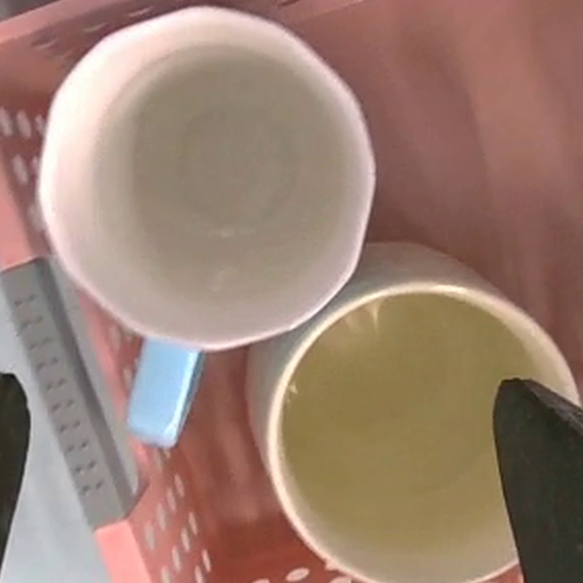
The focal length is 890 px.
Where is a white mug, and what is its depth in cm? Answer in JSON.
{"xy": [208, 159], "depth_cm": 30.4}
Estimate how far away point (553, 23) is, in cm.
31.6
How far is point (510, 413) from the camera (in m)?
0.138
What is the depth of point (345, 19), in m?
0.320
